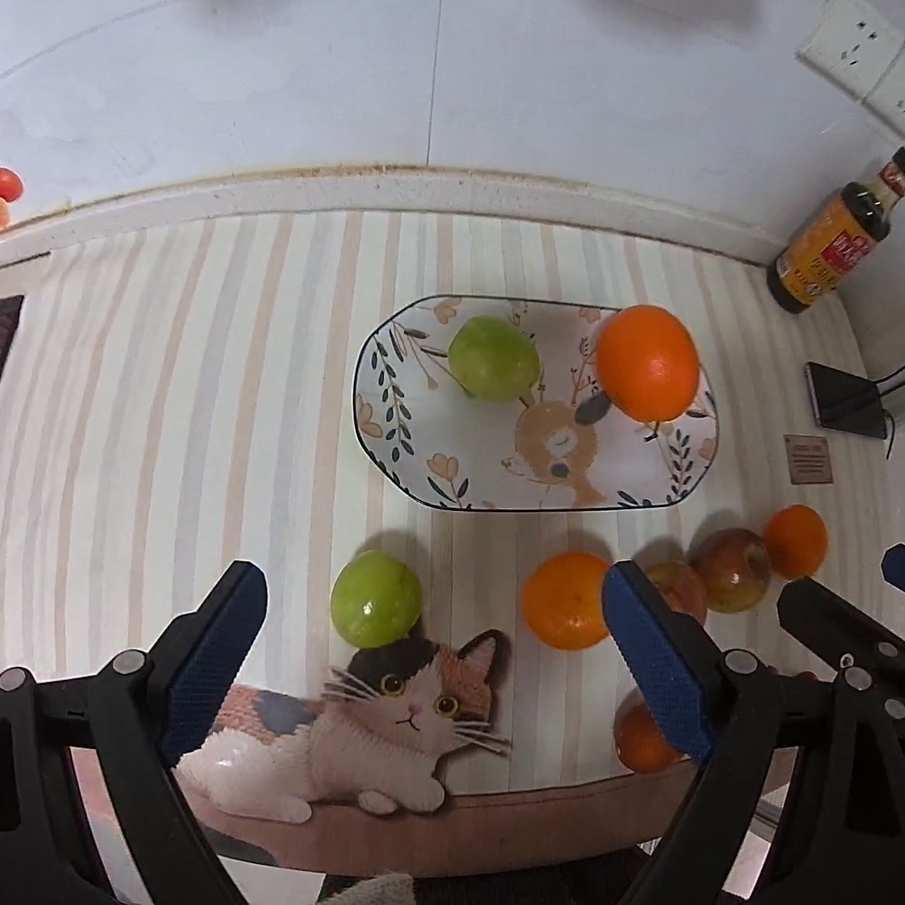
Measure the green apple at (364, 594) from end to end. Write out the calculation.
Actual size ~ 5.4 cm
Edge pixels: (338, 575), (410, 629)
Size in the image = sqrt((410 - 338)**2 + (629 - 575)**2) = 90 px
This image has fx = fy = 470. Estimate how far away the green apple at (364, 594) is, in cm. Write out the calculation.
Depth = focal length * actual size / size in the image = 470 * 5.4 / 90 = 28.2 cm
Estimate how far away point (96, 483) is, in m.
0.303
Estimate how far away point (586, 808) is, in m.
0.251
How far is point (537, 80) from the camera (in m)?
0.264
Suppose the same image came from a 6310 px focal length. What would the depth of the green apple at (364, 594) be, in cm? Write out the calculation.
Depth = focal length * actual size / size in the image = 6310 * 5.4 / 90 = 378.6 cm
